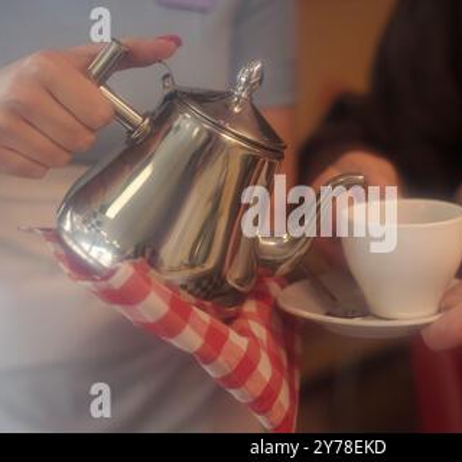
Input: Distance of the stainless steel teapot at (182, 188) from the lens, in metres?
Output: 0.772 m.
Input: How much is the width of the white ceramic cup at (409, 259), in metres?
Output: I'd put it at 0.091 m.
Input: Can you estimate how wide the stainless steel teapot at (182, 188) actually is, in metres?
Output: 0.185 m or so.
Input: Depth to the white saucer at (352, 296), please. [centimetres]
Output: About 87.0 cm.
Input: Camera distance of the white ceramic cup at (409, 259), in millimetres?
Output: The depth is 796 mm.
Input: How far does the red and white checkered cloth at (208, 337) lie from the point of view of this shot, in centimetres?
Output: It's 77.5 cm away.
